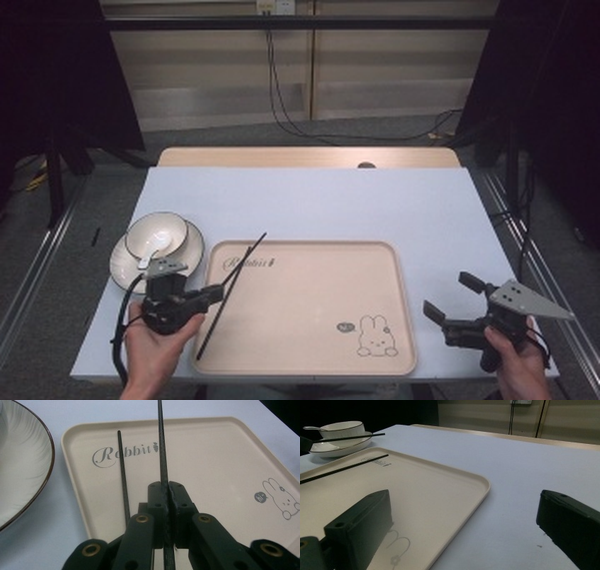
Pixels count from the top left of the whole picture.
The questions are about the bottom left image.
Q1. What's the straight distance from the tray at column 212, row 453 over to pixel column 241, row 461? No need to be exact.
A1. I'd say 0.07 m.

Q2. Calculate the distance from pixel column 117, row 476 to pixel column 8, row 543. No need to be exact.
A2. They're about 0.12 m apart.

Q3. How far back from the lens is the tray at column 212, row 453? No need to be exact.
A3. It's 0.27 m away.

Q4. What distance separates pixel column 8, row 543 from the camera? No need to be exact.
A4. Roughly 0.13 m from the viewpoint.

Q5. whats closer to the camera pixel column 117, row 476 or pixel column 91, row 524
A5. Pixel column 91, row 524 is nearer.

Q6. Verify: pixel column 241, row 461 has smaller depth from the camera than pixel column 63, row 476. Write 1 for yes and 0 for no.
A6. 0

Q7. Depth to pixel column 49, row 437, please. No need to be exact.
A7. 0.15 m from the camera.

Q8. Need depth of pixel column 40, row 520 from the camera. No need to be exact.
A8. Pixel column 40, row 520 sits about 0.14 m away.

